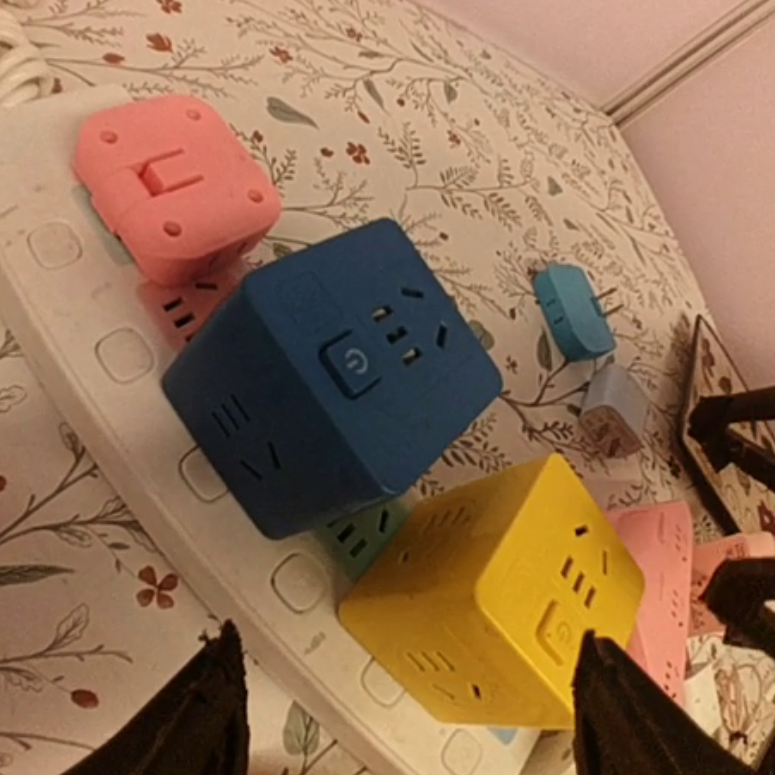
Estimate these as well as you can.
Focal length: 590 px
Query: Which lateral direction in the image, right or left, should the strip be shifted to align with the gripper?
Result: right
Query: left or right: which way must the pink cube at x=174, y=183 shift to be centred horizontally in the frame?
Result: right
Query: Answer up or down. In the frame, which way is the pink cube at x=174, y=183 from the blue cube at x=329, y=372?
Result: up
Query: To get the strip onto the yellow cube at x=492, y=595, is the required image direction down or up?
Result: down
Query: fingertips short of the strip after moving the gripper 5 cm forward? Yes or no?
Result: yes
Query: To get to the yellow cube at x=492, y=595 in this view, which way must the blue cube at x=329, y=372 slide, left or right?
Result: right
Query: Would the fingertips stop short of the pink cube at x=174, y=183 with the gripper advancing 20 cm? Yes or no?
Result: no
